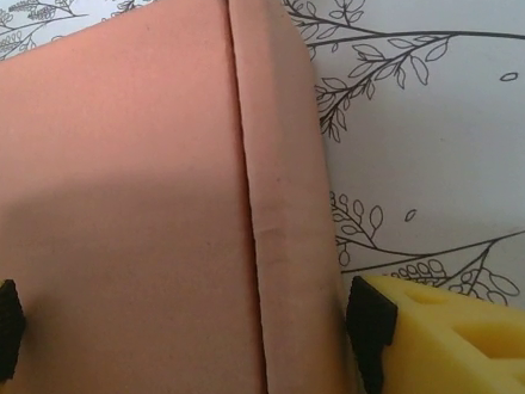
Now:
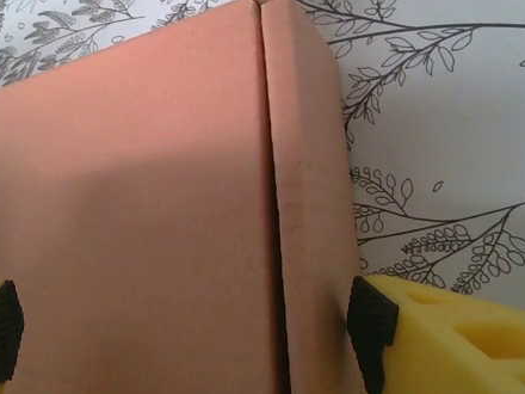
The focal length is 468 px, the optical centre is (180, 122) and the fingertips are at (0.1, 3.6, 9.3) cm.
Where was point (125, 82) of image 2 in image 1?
[70, 87]
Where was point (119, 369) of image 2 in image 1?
out of view
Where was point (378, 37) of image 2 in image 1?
[345, 44]
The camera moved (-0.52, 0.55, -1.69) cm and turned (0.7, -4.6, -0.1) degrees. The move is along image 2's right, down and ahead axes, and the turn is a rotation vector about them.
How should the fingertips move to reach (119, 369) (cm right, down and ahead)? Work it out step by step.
In image 1: out of view, so can't triangulate
Estimated depth ≈ 9.9 cm
Right of the camera = (x - centre x) · depth / focal length = (119 - 180) · 9.9 / 468 = -1.3 cm
Down from the camera = (y - centre y) · depth / focal length = (369 - 122) · 9.9 / 468 = 5.2 cm
From the fingertips = (right, down, depth) - fingertips = (-1.3, 5.2, 9.9) - (0.1, 3.6, 9.3) = (-1.4, 1.6, 0.6) cm
Between the fingers? no
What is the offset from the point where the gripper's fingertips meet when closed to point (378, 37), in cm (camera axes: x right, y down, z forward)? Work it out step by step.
In image 1: (345, 44)
Lens distortion: small
Without the rotation = (345, 44) rotated by (-0.7, 4.6, 0.1) degrees = (388, 48)
Parallax in y = 48 - 37 = 11 px
Pixels from centre = 48 - 122 = -74 px
Depth = (focal length · move down - pixels from centre · move ahead) / parallax = (468 · 0.55 - (-74) · (-1.69)) / 11 = (257.4 - 125.06) / 11 = 132.34 / 11 = 12.0 cm
Right of the camera = (x - centre x) · depth / focal length = (378 - 180) · 12.0 / 468 = 5.1 cm
Down from the camera = (y - centre y) · depth / focal length = (37 - 122) · 12.0 / 468 = -2.2 cm
From the fingertips = (right, down, depth) - fingertips = (5.1, -2.2, 12.0) - (0.1, 3.6, 9.3) = (5.0, -5.8, 2.7) cm
Between the fingers? no
